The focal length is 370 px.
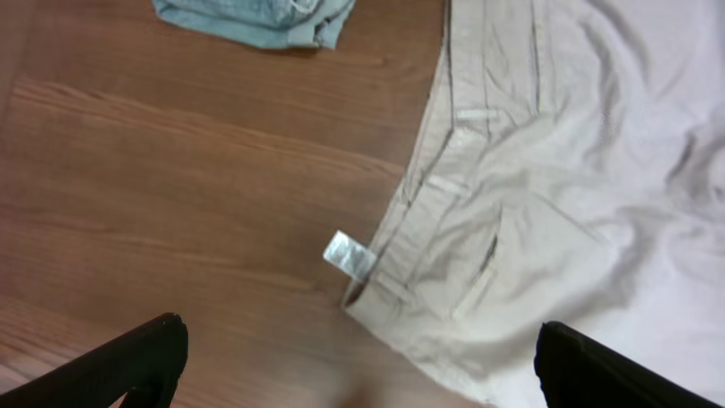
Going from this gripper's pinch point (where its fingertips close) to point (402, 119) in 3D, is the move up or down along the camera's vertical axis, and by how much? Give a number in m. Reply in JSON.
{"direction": "up", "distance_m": 0.136}

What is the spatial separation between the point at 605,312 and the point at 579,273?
0.051 m

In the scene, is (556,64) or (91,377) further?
(556,64)

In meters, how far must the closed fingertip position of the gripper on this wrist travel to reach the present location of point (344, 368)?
0.368

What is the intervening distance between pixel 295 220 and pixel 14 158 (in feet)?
1.254

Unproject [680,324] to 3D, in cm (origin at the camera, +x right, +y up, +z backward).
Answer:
(34.9, -13.2, -40.3)

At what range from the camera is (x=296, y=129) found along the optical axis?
17.68 inches

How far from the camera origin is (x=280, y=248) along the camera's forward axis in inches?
17.36

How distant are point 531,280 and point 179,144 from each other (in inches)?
17.87

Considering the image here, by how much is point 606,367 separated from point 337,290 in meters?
0.379

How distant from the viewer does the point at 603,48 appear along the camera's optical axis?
42.9cm

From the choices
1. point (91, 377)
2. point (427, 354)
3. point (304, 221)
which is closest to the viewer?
point (91, 377)

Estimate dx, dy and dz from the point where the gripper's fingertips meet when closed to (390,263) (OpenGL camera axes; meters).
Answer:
(0.031, -0.034, -0.333)

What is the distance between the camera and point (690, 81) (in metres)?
0.419

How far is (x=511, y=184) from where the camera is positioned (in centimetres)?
42.6

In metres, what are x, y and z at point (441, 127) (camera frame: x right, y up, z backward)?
(0.091, 0.092, -0.437)

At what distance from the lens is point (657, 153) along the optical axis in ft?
1.367

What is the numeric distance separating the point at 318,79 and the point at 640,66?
0.379 m

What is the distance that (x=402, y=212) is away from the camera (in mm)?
434

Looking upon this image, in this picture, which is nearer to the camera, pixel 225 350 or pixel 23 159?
pixel 225 350

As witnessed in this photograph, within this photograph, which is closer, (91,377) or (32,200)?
(91,377)

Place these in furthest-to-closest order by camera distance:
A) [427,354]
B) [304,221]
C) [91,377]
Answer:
[304,221], [427,354], [91,377]

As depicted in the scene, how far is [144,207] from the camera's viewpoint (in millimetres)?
457

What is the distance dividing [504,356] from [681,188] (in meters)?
0.276

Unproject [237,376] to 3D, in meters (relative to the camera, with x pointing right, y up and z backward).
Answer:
(-0.151, -0.204, -0.435)

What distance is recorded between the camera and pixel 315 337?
432 mm

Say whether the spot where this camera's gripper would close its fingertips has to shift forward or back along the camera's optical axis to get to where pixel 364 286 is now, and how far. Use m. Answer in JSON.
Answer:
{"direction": "forward", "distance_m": 0.337}
